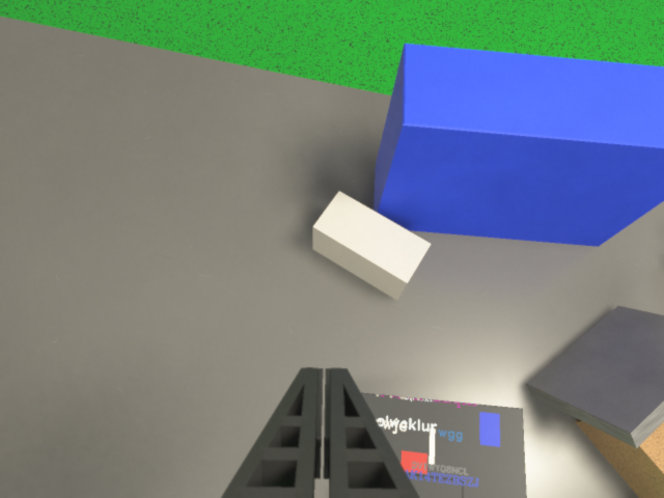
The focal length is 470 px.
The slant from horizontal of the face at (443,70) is 0 deg.
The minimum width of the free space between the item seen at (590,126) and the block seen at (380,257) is 0.7 centimetres.
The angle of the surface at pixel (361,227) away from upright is 90 deg.
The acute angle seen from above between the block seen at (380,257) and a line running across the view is 32 deg.
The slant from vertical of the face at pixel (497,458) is 79 deg.
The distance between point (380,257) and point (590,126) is 13.5 centimetres.
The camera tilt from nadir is 23 deg.
